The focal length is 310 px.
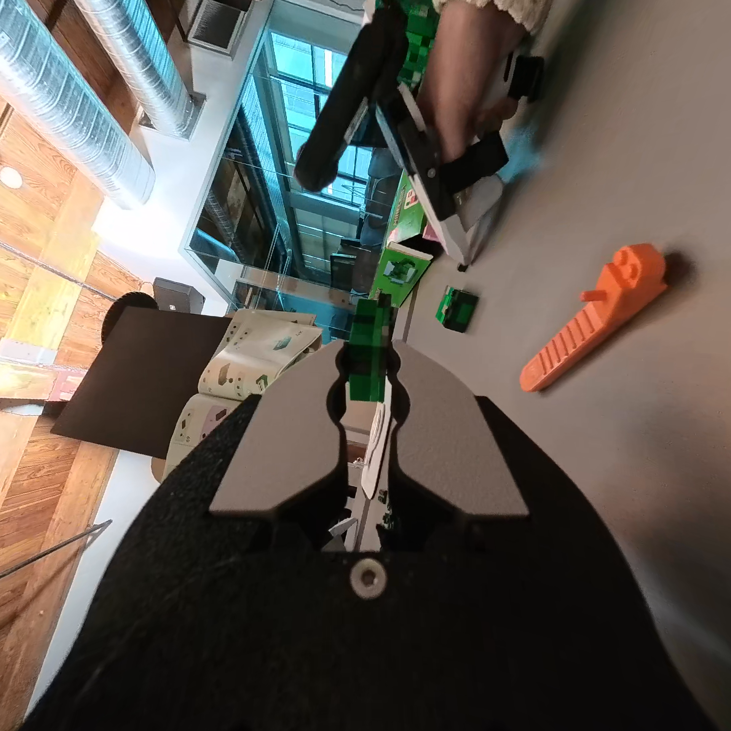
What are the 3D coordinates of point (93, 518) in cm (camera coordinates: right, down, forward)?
(-304.8, 171.3, 343.6)

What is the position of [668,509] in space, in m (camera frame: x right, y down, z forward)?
(0.081, 0.038, 0.082)

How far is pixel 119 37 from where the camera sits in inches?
82.03

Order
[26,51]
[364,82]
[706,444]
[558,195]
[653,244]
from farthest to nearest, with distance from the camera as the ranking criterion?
[26,51] > [364,82] > [558,195] > [653,244] > [706,444]

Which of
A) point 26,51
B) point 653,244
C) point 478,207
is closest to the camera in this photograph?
point 653,244

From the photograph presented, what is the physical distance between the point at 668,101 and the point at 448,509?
167 mm

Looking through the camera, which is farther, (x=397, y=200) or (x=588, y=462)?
(x=397, y=200)

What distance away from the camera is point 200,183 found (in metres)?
2.793

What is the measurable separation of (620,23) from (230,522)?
0.902 ft

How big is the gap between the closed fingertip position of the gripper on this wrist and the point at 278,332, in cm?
46.5

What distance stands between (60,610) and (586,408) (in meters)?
5.237

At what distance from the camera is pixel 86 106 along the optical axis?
2.010 meters

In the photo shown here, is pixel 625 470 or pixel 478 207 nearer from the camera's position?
pixel 625 470

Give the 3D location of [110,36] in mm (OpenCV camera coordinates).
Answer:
(-1727, -2224, 2074)

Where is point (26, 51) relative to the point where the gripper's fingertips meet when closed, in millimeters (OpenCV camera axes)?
(-1805, -1665, 1490)

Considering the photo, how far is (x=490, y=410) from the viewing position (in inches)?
3.53

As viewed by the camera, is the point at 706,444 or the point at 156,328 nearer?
the point at 706,444

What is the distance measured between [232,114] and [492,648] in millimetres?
4045

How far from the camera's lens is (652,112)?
120 millimetres

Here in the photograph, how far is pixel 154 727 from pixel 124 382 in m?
0.706

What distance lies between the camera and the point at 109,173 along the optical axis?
2.319 meters

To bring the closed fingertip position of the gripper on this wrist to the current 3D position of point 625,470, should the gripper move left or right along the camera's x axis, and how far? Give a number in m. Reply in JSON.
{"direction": "right", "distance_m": 0.080}

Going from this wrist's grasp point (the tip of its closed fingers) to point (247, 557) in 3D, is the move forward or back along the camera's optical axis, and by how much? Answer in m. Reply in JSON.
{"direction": "back", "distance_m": 0.091}

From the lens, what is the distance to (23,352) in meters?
2.436

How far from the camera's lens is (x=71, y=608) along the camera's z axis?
3285 millimetres

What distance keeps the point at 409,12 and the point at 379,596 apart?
1.386 feet

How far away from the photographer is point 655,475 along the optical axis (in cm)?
8.7
